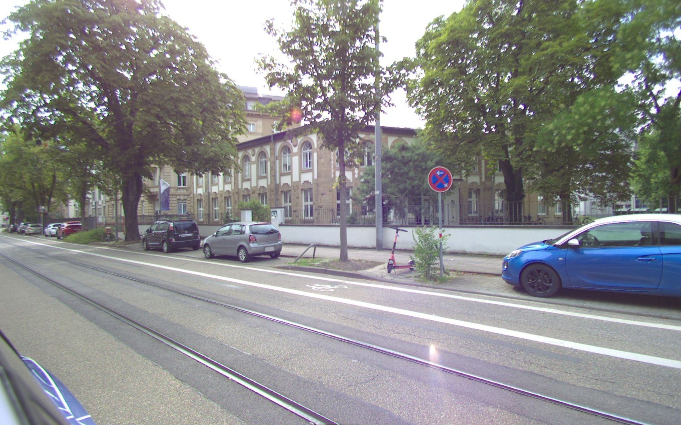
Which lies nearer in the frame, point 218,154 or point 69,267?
point 69,267

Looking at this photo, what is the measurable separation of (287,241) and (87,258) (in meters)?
8.80

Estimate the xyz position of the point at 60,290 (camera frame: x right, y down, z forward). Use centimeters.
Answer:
(-612, 171, 788)

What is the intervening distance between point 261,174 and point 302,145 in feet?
19.3

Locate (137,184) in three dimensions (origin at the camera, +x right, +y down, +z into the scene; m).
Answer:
(-13.24, -1.75, 23.75)

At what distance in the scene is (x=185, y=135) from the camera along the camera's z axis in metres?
20.3

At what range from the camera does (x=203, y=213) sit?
36940 mm

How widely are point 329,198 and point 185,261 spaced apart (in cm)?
1325

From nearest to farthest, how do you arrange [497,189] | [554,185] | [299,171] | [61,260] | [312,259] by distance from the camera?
[312,259], [61,260], [554,185], [299,171], [497,189]

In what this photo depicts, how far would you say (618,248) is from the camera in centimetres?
584

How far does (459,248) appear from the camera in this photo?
40.7ft

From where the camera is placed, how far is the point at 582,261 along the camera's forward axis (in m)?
6.09

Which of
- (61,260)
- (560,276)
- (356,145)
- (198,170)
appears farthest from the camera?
(198,170)

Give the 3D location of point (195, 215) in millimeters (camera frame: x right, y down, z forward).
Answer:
(-14993, 425, 38015)

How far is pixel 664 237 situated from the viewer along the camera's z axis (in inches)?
213

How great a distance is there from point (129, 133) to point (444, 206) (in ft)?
75.4

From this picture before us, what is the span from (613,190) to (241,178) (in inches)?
1053

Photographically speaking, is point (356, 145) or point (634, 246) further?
point (356, 145)

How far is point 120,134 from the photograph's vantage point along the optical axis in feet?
70.9

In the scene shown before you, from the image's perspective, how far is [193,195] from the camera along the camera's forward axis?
126ft

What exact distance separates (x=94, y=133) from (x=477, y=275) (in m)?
24.1

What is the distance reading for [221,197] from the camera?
113ft

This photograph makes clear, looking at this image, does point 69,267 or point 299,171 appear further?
point 299,171
